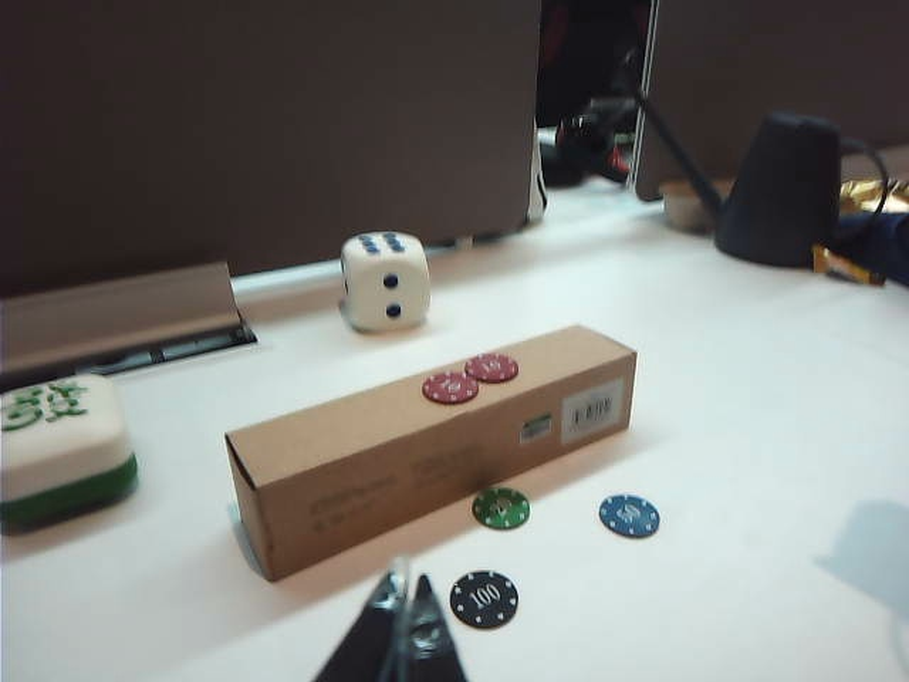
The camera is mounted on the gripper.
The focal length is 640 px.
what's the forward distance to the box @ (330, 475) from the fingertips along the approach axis 22.3 cm in the pointing direction.
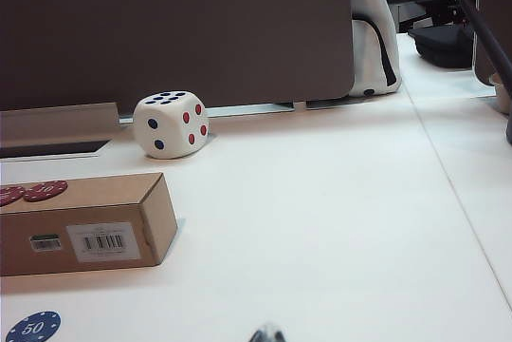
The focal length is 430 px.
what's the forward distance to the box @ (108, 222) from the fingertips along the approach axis 23.6 cm in the pointing direction.
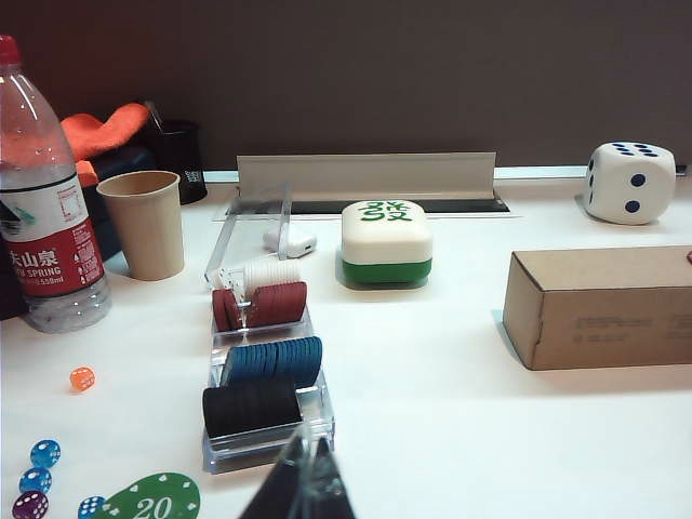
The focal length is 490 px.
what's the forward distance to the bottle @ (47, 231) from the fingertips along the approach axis 27.2 cm in the pointing direction.
